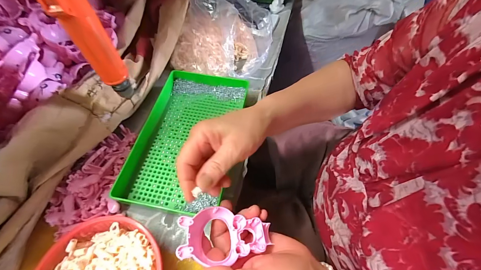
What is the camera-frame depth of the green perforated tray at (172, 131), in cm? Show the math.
Opposite edges: (179, 70), (179, 213)
Actual span across the view: about 23.2 cm
Span in the image = 213 - 70 = 143 px
Focal length: about 230 px
Depth = focal length * actual span / span in the image = 230 * 23.2 / 143 = 37.3 cm
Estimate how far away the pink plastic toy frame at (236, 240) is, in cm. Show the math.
Opposite edges: (176, 249), (272, 244)
Actual span across the view: about 10.4 cm
Span in the image = sqrt((272 - 176)^2 + (249 - 244)^2) = 96 px
Depth = focal length * actual span / span in the image = 230 * 10.4 / 96 = 24.9 cm
